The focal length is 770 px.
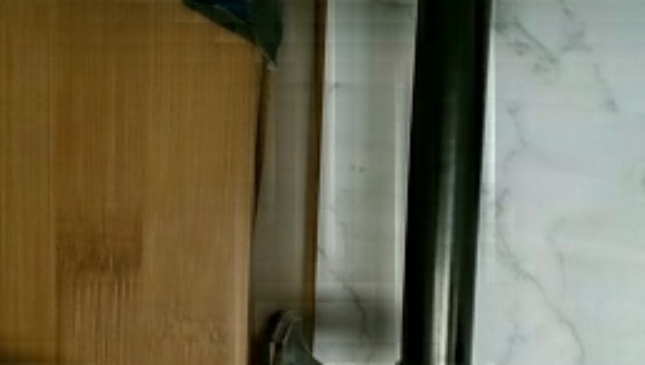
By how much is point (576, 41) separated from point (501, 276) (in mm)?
95

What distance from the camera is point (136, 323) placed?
188 millimetres

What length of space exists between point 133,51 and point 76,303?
63mm

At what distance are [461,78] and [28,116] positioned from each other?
0.12 metres

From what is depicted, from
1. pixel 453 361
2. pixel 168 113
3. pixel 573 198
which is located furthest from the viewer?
pixel 573 198

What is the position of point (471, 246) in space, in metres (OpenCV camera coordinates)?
(0.044, 0.019, 0.227)

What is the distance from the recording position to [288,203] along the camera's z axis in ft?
0.79

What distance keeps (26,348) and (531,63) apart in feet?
0.68

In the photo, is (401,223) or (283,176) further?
(401,223)

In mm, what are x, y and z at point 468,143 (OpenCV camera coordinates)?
(42, -11, 224)

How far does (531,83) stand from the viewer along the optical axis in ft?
0.99

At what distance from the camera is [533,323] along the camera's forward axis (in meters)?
0.30

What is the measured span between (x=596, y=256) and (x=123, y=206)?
0.19 m

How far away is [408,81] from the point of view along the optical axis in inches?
12.10

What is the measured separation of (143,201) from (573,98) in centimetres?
18.3

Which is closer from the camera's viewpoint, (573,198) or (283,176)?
(283,176)

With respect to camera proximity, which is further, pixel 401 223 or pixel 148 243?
pixel 401 223

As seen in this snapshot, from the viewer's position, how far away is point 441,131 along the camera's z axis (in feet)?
0.73

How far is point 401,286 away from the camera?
30.8cm

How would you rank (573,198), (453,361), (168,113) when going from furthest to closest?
(573,198)
(453,361)
(168,113)

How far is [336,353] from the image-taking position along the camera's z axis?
0.31 metres

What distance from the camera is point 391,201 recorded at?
308 mm

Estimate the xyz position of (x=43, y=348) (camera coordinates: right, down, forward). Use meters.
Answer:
(-0.069, 0.041, 0.191)
